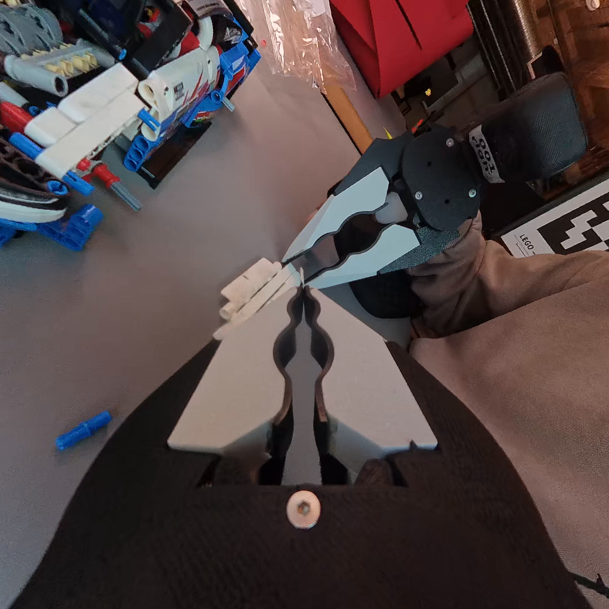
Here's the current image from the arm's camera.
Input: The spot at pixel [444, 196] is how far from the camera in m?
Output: 0.22 m
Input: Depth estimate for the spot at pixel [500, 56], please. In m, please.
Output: 5.03 m
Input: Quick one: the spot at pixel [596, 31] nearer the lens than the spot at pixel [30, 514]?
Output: No
